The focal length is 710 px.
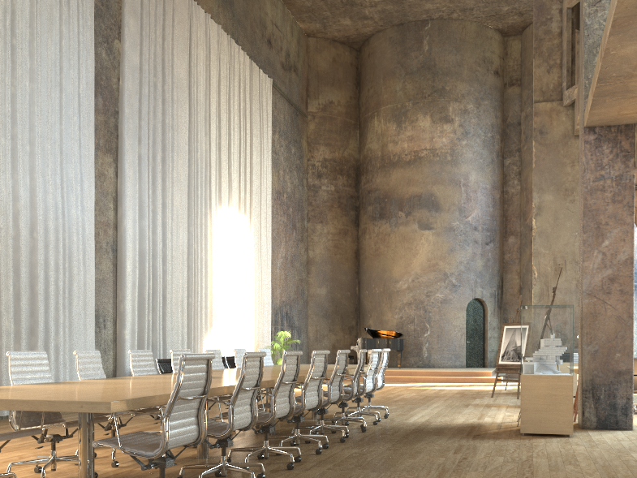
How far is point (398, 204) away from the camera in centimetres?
2383

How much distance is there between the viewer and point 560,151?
1619cm

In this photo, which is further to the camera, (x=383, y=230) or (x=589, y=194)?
(x=383, y=230)

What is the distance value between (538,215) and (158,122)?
8376 mm

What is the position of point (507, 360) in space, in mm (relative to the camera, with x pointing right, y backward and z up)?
(3856, -14269, -2460)

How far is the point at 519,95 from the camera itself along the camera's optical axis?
2508 centimetres

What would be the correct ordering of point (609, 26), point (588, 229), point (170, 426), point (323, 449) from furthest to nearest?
1. point (588, 229)
2. point (323, 449)
3. point (609, 26)
4. point (170, 426)

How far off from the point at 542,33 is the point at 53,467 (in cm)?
1475

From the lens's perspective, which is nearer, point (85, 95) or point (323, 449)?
point (323, 449)

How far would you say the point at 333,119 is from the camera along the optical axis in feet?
83.9

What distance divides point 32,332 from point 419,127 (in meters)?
16.0

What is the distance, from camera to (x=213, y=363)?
9067 mm

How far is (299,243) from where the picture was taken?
2374 centimetres

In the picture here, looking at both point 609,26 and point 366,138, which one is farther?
point 366,138

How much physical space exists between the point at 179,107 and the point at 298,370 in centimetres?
1053

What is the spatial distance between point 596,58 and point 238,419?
692 centimetres

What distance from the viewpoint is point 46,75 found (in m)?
11.6

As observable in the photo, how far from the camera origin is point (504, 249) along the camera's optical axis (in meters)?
24.4

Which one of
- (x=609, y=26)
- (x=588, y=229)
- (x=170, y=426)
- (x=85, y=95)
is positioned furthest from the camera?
(x=85, y=95)

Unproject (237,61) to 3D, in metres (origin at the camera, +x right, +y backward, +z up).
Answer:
(-2.04, -19.03, 4.41)

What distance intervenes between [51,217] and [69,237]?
1.69 ft

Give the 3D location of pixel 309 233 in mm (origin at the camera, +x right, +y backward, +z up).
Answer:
(-302, -24732, 167)

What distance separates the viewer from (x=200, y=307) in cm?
1611
